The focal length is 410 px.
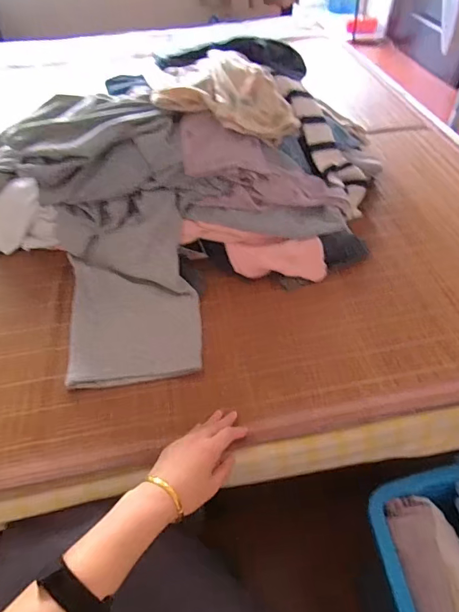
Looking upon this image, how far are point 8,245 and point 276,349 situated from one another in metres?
0.530

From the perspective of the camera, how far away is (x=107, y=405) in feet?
1.851

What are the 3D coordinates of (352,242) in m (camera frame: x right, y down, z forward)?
(0.213, -0.110, 0.710)

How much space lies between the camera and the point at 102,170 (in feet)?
2.148

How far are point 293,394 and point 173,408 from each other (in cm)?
16.9

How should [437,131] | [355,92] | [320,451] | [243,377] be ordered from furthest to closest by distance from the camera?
[355,92]
[437,131]
[243,377]
[320,451]

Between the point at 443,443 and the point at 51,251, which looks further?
the point at 51,251

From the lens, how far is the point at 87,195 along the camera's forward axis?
674 mm

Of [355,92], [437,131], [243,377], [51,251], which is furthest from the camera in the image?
[355,92]

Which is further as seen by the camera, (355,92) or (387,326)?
(355,92)

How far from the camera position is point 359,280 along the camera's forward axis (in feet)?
2.327

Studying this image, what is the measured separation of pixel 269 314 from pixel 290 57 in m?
0.503

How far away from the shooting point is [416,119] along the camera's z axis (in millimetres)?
1043

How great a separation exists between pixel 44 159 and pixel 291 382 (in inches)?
19.87

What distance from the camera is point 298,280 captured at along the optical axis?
2.341 ft

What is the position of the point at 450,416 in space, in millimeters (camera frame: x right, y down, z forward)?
(299, 149, 552)

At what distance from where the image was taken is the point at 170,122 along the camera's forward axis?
0.655 metres

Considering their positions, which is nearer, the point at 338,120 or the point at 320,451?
the point at 320,451

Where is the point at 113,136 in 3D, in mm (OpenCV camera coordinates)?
(-182, -266, 641)

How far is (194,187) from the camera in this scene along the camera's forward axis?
68.4cm

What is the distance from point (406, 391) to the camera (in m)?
0.560

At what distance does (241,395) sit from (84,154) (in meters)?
0.441

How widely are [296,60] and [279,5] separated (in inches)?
76.09
